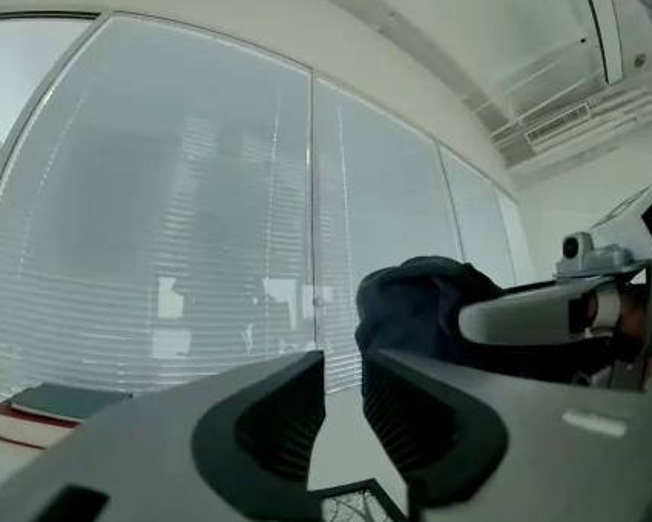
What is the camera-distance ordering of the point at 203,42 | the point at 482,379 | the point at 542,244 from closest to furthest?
the point at 482,379 → the point at 203,42 → the point at 542,244

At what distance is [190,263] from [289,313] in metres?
0.338

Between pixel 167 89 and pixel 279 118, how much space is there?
0.453 meters

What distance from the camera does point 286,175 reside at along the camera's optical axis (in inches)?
32.41

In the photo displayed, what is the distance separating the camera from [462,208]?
4.982 ft

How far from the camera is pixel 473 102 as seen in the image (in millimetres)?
2051

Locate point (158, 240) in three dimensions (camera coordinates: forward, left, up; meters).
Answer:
(0.574, 0.473, 0.052)

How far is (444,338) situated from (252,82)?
1131 millimetres

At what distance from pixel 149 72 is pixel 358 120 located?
995 millimetres

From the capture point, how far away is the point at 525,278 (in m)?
2.098

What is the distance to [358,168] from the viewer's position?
103.3 centimetres

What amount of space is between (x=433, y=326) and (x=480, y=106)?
320.4cm

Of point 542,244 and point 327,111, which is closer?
point 327,111

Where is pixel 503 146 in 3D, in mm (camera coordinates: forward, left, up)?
(2444, -2432, 1526)

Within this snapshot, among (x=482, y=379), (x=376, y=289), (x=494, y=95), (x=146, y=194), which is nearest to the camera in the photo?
(x=482, y=379)

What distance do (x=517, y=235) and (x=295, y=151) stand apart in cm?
268.3

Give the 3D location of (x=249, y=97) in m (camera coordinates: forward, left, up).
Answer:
(0.791, 0.320, 0.663)

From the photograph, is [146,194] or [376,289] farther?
[146,194]

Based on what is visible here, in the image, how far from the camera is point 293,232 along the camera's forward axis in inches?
31.51

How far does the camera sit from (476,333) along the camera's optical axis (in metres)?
0.119

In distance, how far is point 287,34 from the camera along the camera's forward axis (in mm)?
953

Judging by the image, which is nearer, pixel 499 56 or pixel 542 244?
pixel 499 56

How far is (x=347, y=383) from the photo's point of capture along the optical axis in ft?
2.534
